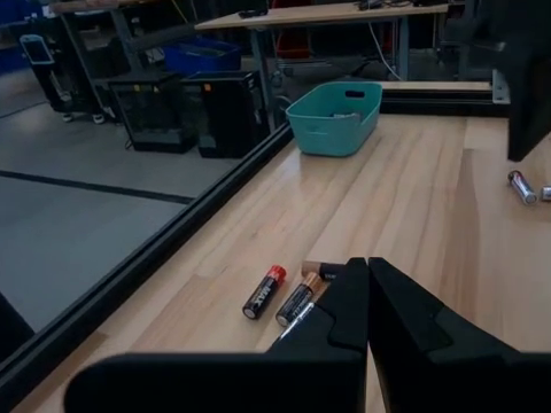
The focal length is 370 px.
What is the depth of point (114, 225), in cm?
196.2
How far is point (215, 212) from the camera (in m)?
0.416
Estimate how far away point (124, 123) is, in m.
2.791
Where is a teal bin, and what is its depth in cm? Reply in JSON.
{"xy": [346, 118], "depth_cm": 46.3}
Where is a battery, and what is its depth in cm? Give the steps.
Pixel: (272, 281)
Edges: (247, 317), (281, 268)
Size in the image = sqrt((281 - 247)^2 + (317 - 268)^2) = 60 px
Physical size ≈ 4.8 cm
Distance from the camera = focal length * physical size / size in the image = 370 * 4.8 / 60 = 29.6 cm
